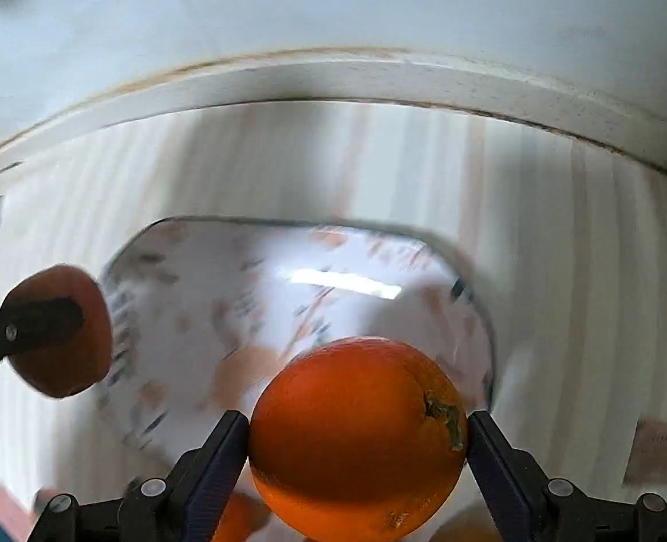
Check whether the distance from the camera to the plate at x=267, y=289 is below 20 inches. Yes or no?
Yes

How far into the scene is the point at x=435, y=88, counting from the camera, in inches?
8.7 inches

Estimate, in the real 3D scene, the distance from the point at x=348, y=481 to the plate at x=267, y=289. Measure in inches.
5.7 inches

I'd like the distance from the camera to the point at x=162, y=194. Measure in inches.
10.1 inches

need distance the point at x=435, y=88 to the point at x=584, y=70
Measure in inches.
4.3 inches

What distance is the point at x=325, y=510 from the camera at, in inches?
3.0 inches

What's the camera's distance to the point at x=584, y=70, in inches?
6.4 inches

